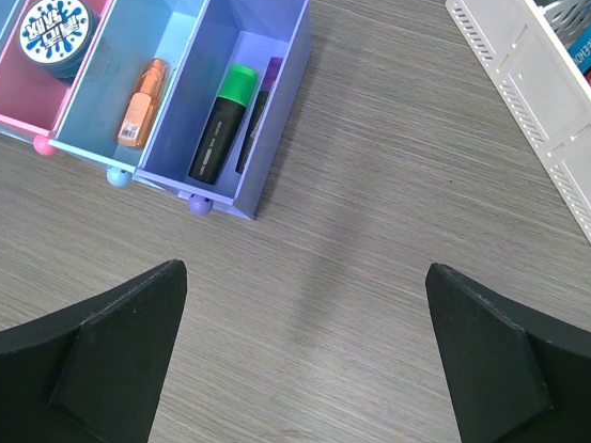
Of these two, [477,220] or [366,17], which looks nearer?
[477,220]

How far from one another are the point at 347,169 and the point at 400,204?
0.174ft

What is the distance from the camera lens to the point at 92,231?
37.9 centimetres

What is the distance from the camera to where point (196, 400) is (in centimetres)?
34.2

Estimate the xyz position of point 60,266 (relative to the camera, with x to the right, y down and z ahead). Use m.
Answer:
(-0.209, 0.040, 0.377)

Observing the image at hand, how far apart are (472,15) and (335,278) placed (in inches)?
9.50

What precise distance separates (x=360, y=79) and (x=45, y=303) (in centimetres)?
34.1

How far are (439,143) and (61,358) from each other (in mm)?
329

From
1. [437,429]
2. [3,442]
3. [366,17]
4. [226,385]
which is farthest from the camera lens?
[366,17]

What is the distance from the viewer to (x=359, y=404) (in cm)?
32.4

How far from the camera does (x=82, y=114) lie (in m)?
0.330

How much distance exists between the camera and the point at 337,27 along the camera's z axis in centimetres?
37.7

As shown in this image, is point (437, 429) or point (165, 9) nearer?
point (437, 429)

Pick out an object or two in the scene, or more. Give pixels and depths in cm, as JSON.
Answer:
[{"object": "purple tray", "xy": [279, 89], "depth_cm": 31.1}, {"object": "orange highlighter", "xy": [144, 101], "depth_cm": 36.0}, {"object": "green highlighter", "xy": [226, 124], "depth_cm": 35.5}]

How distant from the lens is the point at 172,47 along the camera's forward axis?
388 millimetres

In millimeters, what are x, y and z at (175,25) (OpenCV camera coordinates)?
(-110, -182, 389)

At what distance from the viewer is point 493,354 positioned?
93 millimetres

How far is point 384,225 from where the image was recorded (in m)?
0.343
